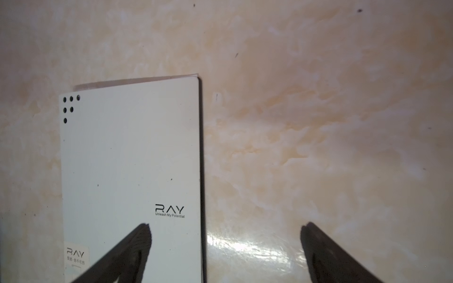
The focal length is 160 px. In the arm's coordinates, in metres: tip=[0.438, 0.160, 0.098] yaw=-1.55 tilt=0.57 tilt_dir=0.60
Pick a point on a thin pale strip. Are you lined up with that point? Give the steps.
Thin pale strip: pixel (134, 79)
Spot straight below the gripper: (249, 190)
Offset right in the image: about -0.161 m
Offset up in the image: about 0.133 m
Image right, in the arm's axes = (cos(yaw), sin(yaw)) = (cos(-1.55), sin(-1.55)) = (0.021, -1.000)
Image up, in the arm's axes = (-sin(yaw), cos(yaw)) = (1.000, 0.021)
Move = offset right * image right + offset up * image up = -0.161 * (0.021, -1.000) + 0.133 * (1.000, 0.021) = (0.130, 0.164) m
New position = tip + move = (0.438, 0.160) + (0.130, 0.164) = (0.568, 0.324) m
Distance to move = sqrt(0.130^2 + 0.164^2) = 0.209 m
Lined up (within 0.02 m)? 0.209 >= 0.02, so no
